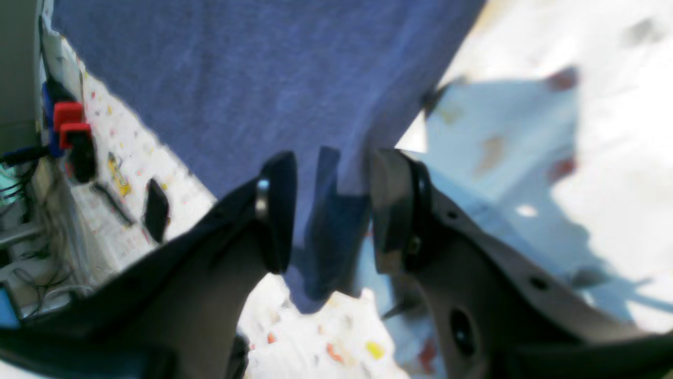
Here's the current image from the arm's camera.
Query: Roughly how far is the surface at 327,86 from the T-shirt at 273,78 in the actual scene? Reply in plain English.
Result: The surface at 327,86 and the T-shirt at 273,78 sit about 0.035 meters from each other.
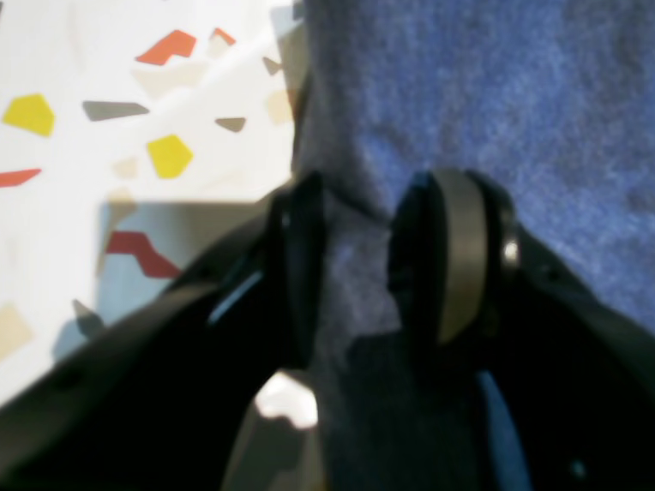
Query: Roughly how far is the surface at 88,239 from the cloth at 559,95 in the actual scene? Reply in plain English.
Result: The surface at 88,239 and the cloth at 559,95 sit about 0.130 meters from each other.
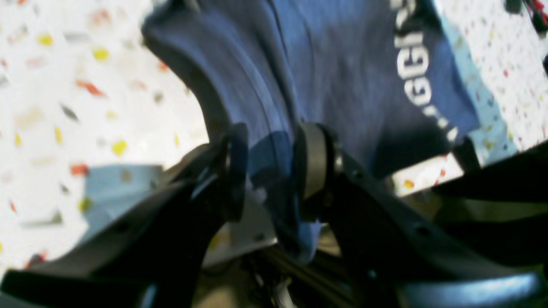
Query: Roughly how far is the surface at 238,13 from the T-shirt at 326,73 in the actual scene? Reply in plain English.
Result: The surface at 238,13 and the T-shirt at 326,73 sit about 0.088 meters from each other.
